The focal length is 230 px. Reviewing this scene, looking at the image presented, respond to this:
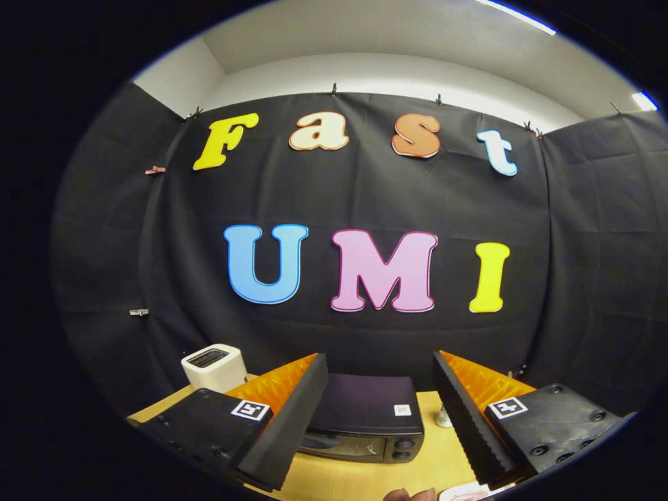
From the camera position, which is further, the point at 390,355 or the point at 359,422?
the point at 390,355

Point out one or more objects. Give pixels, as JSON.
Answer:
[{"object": "pale plate", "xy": [465, 492]}]

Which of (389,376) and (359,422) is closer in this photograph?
(359,422)

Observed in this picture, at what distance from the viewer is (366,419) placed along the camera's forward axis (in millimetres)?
308

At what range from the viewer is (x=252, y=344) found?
79.2 centimetres

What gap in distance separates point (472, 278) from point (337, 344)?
568 millimetres

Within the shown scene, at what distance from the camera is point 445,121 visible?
77.1cm

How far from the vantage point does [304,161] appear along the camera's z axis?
0.816 metres

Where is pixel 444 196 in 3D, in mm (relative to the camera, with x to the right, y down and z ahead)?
(398, -236, 751)

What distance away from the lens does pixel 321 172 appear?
80.6cm

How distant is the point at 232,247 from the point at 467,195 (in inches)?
36.57

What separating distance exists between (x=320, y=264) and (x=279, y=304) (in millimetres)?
227

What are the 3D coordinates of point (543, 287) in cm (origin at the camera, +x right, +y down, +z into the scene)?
(89.8, 17.9, 67.1)

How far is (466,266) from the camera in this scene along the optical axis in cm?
72.3

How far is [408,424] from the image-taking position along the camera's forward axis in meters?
0.276

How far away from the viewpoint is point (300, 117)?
83.7cm

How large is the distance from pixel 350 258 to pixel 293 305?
276 millimetres
